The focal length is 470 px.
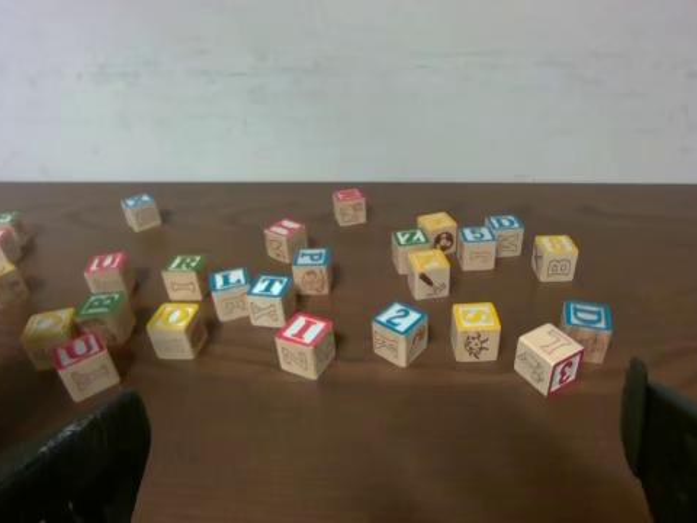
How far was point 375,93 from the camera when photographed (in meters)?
0.562

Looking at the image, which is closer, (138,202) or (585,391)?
(585,391)

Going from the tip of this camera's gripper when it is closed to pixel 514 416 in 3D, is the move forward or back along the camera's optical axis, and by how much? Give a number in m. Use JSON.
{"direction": "forward", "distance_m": 0.192}

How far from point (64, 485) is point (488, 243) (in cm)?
38.2

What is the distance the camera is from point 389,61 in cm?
54.0

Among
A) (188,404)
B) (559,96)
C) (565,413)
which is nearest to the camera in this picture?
(565,413)

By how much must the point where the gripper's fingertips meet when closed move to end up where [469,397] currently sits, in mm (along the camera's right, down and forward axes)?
(73, 54, 209)

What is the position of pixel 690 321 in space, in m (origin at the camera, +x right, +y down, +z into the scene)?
(0.265, 0.047, 0.345)

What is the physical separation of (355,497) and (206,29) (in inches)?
20.65

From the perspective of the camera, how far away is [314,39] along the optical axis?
54.1 cm

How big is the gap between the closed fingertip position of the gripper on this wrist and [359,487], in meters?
0.187

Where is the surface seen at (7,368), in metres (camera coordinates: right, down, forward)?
(-0.253, 0.080, 0.368)

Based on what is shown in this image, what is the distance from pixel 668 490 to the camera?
0.080m

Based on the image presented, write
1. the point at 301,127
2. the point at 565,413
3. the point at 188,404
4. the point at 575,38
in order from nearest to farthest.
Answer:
1. the point at 565,413
2. the point at 188,404
3. the point at 575,38
4. the point at 301,127

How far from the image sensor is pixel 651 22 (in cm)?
47.5

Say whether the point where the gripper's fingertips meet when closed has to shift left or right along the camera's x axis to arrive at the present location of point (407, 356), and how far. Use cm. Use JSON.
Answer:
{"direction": "right", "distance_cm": 3.5}

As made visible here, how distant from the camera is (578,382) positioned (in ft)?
0.999

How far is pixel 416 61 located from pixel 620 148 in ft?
0.888

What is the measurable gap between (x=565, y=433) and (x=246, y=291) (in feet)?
0.822

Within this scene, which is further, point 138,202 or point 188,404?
point 138,202

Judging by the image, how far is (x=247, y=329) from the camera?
1.255 ft

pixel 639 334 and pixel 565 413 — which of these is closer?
pixel 565 413

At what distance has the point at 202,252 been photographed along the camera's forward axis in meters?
0.494

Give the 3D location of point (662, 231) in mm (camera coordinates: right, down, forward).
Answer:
(324, -31, 461)

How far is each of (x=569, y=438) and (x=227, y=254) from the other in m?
0.350

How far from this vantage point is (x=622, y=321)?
0.353 metres

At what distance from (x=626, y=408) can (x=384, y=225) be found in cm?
43.1
